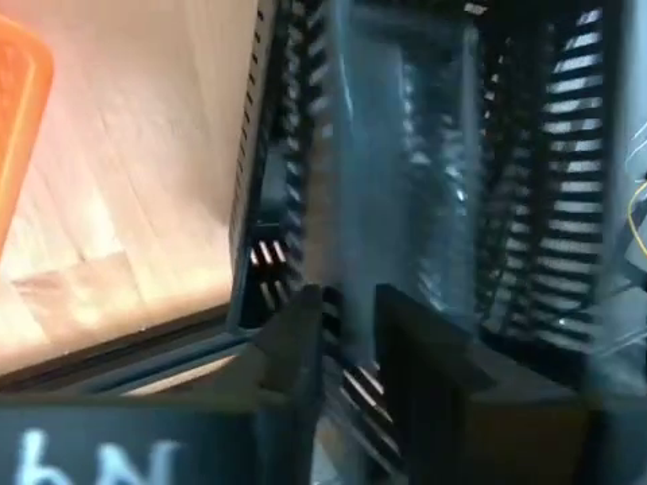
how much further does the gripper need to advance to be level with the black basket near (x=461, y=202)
6.1 centimetres forward.
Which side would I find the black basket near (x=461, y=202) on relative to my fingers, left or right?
Right.
